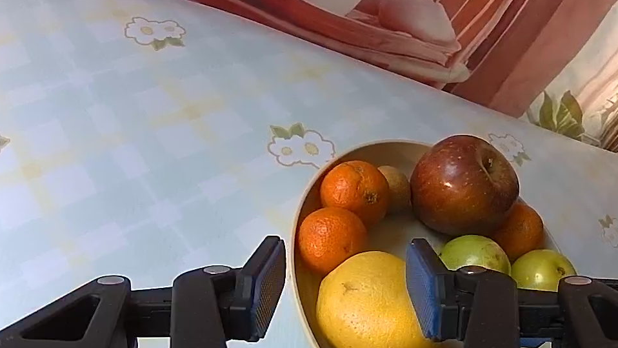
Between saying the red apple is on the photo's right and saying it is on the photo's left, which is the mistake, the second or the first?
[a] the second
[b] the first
[a] the second

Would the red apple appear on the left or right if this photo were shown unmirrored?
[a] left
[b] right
[b] right

